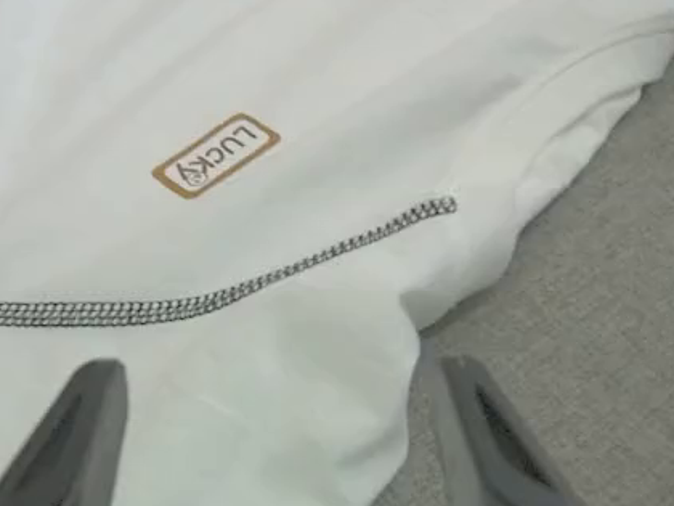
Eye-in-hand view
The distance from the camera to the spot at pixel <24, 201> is 0.239 metres.
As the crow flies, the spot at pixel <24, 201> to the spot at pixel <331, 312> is 0.105 metres.
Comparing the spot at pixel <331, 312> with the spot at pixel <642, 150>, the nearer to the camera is the spot at pixel <331, 312>.
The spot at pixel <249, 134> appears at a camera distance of 0.262 metres.
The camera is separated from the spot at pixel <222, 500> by 0.181 metres.
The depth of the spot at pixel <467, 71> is 0.279 metres.
